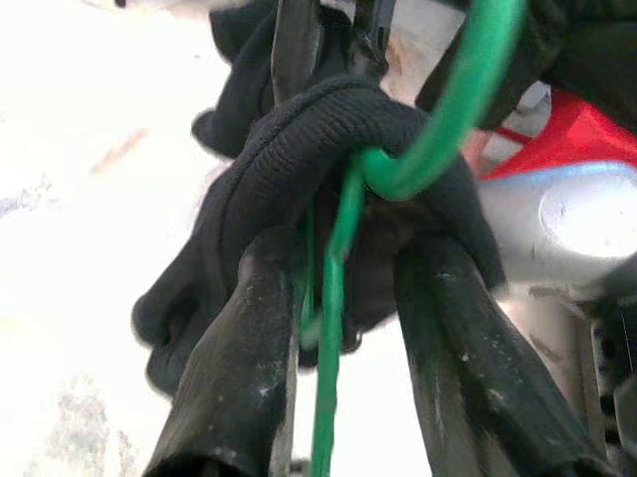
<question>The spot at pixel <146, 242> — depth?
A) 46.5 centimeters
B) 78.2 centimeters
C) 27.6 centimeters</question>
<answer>B) 78.2 centimeters</answer>
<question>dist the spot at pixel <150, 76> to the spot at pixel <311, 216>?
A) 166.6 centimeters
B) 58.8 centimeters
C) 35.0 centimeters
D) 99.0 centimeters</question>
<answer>D) 99.0 centimeters</answer>
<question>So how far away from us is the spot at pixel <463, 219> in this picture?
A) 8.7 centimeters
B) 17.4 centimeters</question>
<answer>A) 8.7 centimeters</answer>
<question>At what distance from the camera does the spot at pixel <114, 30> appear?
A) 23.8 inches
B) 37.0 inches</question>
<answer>B) 37.0 inches</answer>
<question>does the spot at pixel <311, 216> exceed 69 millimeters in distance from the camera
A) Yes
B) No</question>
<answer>A) Yes</answer>
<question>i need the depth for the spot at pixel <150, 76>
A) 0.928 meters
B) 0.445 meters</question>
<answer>A) 0.928 meters</answer>
